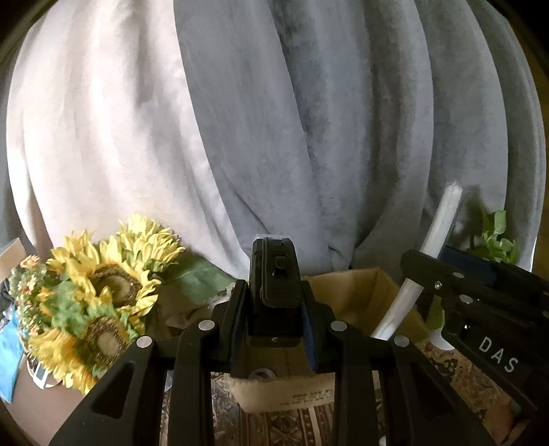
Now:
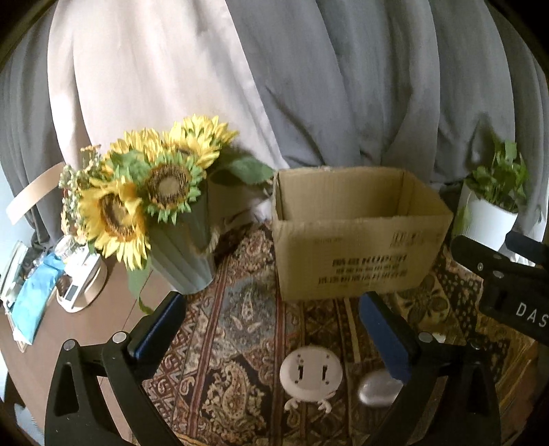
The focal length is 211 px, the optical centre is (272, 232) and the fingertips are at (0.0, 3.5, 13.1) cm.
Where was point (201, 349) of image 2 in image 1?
out of view
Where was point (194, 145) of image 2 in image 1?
[133, 273]
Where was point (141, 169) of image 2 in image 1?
[77, 320]
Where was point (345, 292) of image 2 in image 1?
[310, 404]
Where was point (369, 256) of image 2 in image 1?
[332, 388]
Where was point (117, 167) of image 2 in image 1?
[54, 313]
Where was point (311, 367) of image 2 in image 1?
out of view
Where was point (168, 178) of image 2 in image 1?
[105, 334]
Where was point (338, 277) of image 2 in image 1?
[301, 401]
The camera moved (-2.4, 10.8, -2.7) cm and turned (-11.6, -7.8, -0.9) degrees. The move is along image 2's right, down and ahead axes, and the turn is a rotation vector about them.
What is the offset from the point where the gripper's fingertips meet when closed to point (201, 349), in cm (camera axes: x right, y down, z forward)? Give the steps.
Same point in image 1: out of view, so can't triangulate
Depth by eye ≈ 24.9 cm
Right of the camera ≈ -9.8 cm
Down from the camera ≈ 16.1 cm
From the fingertips = (right, down, depth) - fingertips = (-9.8, 16.1, 24.9) - (0.0, 3.5, 13.1) = (-9.8, 12.6, 11.8) cm
Is that point where the fingertips would close? no
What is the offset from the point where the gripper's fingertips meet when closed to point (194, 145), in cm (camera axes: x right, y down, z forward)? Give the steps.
Same point in image 1: (133, 273)
Lens distortion: too large to triangulate
Depth by eye ≈ 23.2 cm
Right of the camera ≈ -9.6 cm
Down from the camera ≈ -10.7 cm
From the fingertips = (right, down, depth) - fingertips = (-9.6, -10.7, 23.2) - (0.0, 3.5, 13.1) = (-9.6, -14.2, 10.1) cm
Is that point where the fingertips would close? no
